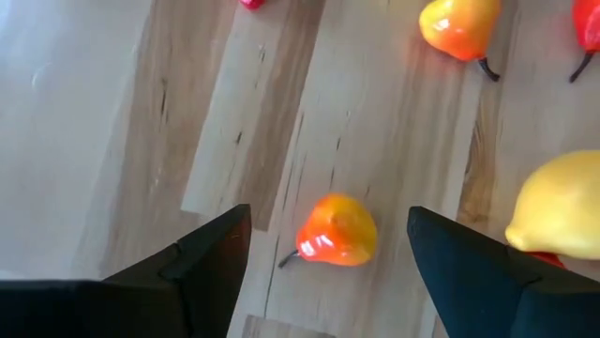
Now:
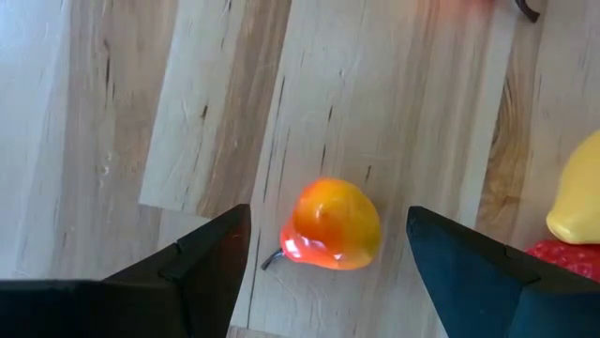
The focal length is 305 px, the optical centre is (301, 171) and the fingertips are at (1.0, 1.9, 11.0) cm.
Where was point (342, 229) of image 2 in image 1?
[347, 233]
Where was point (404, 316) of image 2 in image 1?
[395, 308]
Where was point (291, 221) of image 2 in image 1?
[306, 227]
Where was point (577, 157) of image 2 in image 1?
[526, 185]
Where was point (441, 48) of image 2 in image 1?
[425, 97]
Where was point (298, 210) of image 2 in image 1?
[312, 218]
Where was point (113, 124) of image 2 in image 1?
[165, 144]
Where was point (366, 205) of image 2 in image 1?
[366, 215]
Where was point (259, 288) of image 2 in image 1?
[275, 284]
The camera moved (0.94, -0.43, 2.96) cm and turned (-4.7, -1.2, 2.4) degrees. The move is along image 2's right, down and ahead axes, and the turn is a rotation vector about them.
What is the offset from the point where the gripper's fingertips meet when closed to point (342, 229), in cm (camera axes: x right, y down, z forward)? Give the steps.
Match in image 1: (347, 233)
Lens distortion: small
Without the rotation = (347, 233) rotated by (4.7, 1.2, -2.4) degrees = (355, 205)
Disparity in y = 205 - 229 = -24 px
Pixels from centre = 205 - 171 = 34 px
Depth = (focal length * move down - pixels from centre * move ahead) / disparity = (305 * (-0.43) - 34 * 2.96) / (-24) = (-131.15 - 100.64) / (-24) = -231.79 / (-24) = 9.7 cm
Right of the camera = (x - centre x) * depth / focal length = (342 - 301) * 9.7 / 305 = 1.3 cm
Down from the camera = (y - centre y) * depth / focal length = (229 - 171) * 9.7 / 305 = 1.8 cm
Offset = (right, down, depth) - fingertips = (1.3, 1.8, 9.7) - (1.0, 1.9, 11.0) = (0.3, -0.1, -1.3) cm
Between the fingers? yes
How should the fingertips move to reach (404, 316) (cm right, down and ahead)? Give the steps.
Match in image 1: (395, 308)
Lens distortion: small
Without the rotation = (395, 308) rotated by (4.7, 1.2, -2.4) degrees = (404, 276)
Disparity in y = 276 - 316 = -40 px
Pixels from centre = 276 - 171 = 105 px
Depth = (focal length * move down - pixels from centre * move ahead) / disparity = (305 * (-0.43) - 105 * 2.96) / (-40) = (-131.15 - 310.8) / (-40) = -441.95 / (-40) = 11.0 cm
Right of the camera = (x - centre x) * depth / focal length = (404 - 301) * 11.0 / 305 = 3.7 cm
Down from the camera = (y - centre y) * depth / focal length = (316 - 171) * 11.0 / 305 = 5.2 cm
Offset = (right, down, depth) - fingertips = (3.7, 5.2, 11.0) - (1.0, 1.9, 11.0) = (2.7, 3.3, 0.0) cm
Between the fingers? no
